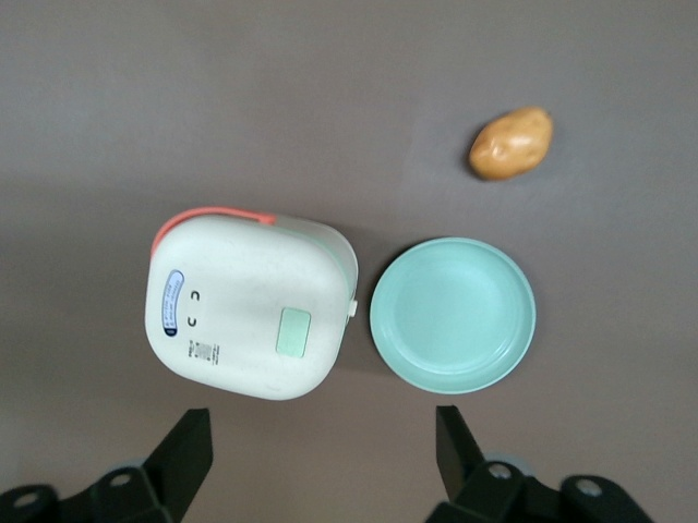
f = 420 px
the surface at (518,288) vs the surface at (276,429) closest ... The surface at (518,288).
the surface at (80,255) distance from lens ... 59.0 cm.
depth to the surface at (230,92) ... 52.4 cm.
